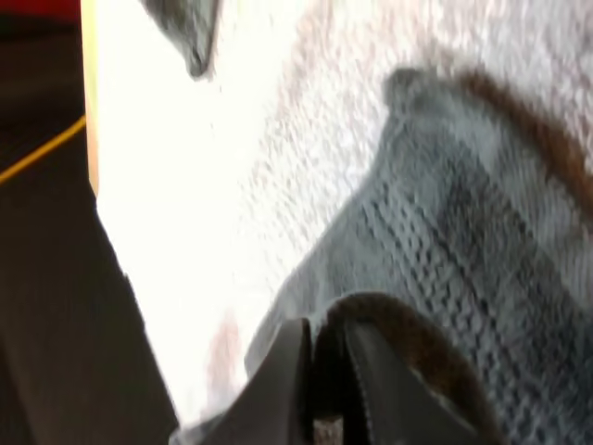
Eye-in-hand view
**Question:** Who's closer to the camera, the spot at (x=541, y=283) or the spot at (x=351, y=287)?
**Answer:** spot at (x=541, y=283)

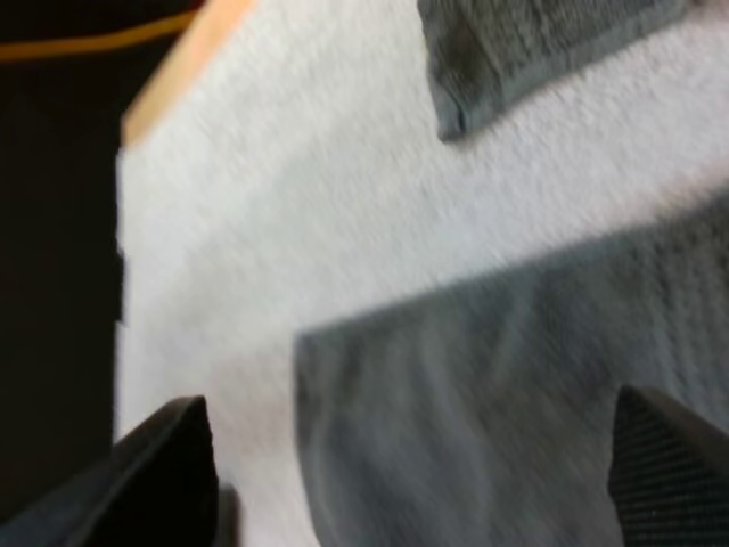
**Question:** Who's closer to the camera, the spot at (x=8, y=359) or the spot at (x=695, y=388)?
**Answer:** spot at (x=695, y=388)

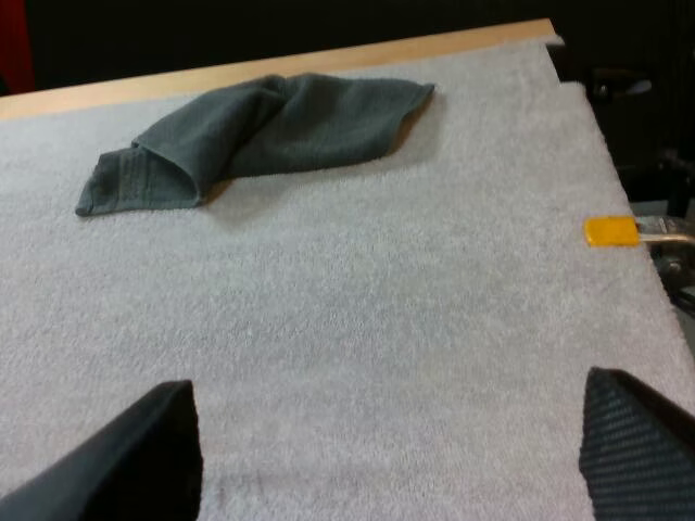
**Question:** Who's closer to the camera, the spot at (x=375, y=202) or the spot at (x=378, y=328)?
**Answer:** spot at (x=378, y=328)

